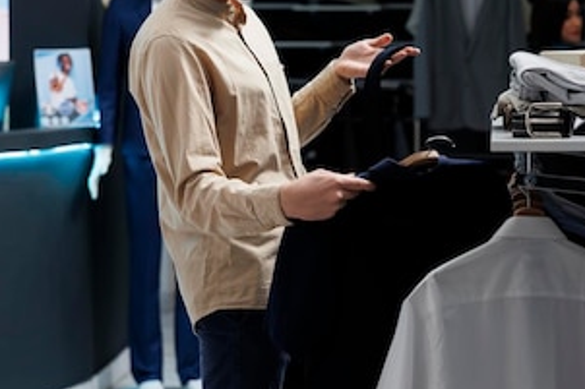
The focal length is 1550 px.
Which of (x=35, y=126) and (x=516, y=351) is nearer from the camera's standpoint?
(x=516, y=351)

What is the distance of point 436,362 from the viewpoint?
263cm

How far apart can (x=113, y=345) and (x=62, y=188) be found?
38.8 inches

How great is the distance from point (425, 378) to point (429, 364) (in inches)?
1.1

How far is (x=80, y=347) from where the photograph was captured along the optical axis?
6031 mm

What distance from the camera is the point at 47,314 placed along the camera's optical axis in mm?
5744

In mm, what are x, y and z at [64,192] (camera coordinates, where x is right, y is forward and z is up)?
(-858, 5870, 8)

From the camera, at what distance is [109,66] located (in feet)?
20.6

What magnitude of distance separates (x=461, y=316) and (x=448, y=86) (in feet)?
19.5

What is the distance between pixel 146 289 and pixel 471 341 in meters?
3.76

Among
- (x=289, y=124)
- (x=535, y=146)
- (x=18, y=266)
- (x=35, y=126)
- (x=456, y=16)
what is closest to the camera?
(x=535, y=146)

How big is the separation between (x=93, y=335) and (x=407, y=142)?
424cm

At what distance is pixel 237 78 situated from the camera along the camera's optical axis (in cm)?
290

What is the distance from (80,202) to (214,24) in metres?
3.19

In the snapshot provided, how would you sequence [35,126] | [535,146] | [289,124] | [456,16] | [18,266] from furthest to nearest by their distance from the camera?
[456,16]
[35,126]
[18,266]
[289,124]
[535,146]

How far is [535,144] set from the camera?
2.48 meters

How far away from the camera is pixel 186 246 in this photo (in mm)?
2916

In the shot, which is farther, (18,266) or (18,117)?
(18,117)

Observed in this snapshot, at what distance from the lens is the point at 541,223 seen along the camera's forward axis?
2.66 m

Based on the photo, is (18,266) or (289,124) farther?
(18,266)

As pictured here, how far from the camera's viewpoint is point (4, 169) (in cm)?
549

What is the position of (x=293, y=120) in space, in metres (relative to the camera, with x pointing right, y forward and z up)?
(0.00, 3.06, 0.15)

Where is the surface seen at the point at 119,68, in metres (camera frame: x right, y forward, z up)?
(-0.71, 6.31, 0.51)
